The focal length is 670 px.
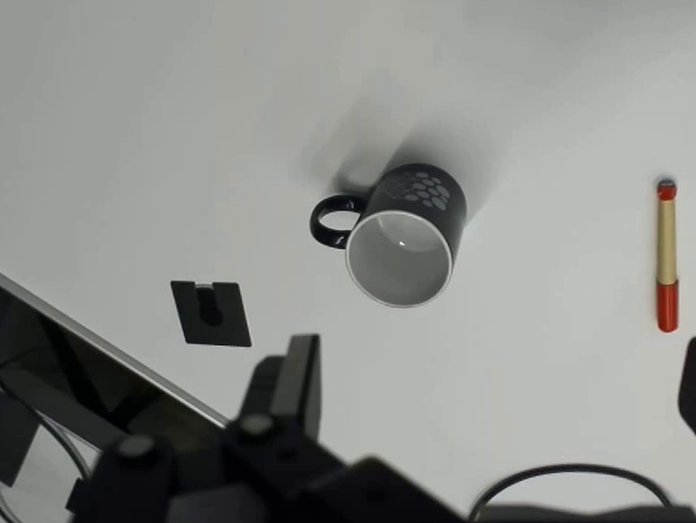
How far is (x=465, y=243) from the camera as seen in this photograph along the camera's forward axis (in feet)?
1.93

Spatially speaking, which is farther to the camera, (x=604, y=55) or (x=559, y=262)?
(x=559, y=262)

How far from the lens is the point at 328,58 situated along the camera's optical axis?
21.51 inches

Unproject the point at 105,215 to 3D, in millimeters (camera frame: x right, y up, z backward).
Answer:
(-246, 46, -690)

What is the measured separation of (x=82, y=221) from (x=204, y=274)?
139mm

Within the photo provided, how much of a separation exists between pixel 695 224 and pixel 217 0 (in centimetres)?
42.4

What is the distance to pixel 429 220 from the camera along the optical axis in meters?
0.48

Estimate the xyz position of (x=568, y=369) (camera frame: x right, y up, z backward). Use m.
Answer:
(0.207, -0.101, -0.617)

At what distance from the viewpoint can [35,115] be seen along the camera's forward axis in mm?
658

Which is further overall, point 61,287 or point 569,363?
point 61,287

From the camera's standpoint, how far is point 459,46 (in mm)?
513

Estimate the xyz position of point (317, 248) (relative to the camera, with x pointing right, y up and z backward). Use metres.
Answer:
(-0.028, 0.012, -0.633)

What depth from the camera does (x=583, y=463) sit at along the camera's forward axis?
0.66 metres

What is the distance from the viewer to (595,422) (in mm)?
637

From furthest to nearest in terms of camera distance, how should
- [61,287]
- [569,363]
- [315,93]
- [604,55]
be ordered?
[61,287], [569,363], [315,93], [604,55]

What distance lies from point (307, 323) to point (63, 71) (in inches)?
12.84

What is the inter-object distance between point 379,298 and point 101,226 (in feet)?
1.10

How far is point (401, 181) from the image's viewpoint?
0.53m

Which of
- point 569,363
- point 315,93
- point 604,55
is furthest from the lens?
point 569,363

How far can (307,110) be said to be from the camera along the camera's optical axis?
1.875 feet

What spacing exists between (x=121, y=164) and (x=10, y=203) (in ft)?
0.51

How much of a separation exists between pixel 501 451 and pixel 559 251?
240mm

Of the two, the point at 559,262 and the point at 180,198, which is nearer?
the point at 559,262
